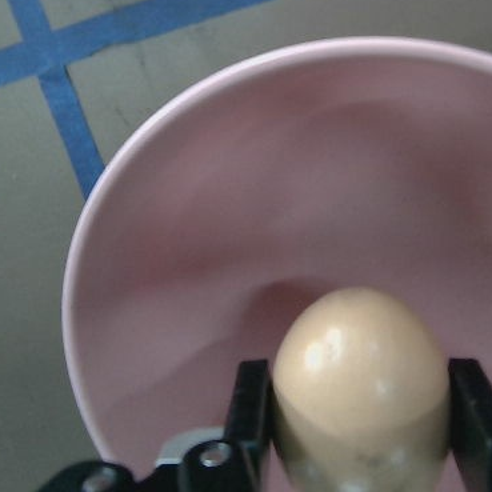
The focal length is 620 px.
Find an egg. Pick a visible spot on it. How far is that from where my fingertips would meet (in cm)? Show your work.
Where the fingertips would meet: pixel (356, 395), depth ≈ 16.0 cm
Egg: pixel (360, 368), depth ≈ 13.3 cm
Forward = object depth - fingertip depth = 13.3 - 16.0 = -2.7 cm
Right of the fingertips ≈ -0.1 cm
Down from the fingertips ≈ -1.6 cm
Total distance = √(forward² + right² + down²) = √((-2.7)² + (-0.1)² + (-1.6)²) = 3.1 cm
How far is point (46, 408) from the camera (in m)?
0.217
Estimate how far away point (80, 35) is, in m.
0.177
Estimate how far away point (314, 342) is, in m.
0.140
